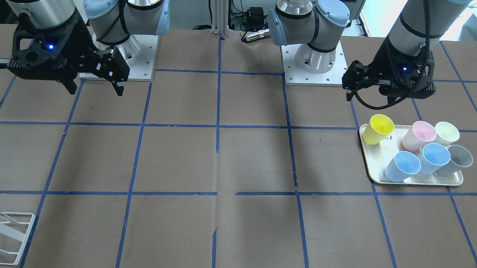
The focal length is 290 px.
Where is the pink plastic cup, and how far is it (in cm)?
(422, 132), 93.7 cm
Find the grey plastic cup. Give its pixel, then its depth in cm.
(460, 157), 89.5 cm
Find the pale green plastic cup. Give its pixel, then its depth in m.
(446, 133), 0.938 m
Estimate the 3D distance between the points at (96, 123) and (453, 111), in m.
1.246
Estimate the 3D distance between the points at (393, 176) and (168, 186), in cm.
67.5
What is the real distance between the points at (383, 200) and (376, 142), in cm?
19.5
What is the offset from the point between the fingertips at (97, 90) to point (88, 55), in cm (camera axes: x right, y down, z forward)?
3.2, -3.8, -9.3
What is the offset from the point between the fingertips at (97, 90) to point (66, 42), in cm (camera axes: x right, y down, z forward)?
2.4, -4.1, -14.0
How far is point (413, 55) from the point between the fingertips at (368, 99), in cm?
17.6
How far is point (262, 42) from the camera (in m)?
1.170
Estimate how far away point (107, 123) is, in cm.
95.0
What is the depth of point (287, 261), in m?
0.767
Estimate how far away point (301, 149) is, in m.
0.940
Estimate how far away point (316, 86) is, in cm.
108.3
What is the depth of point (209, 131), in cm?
95.5
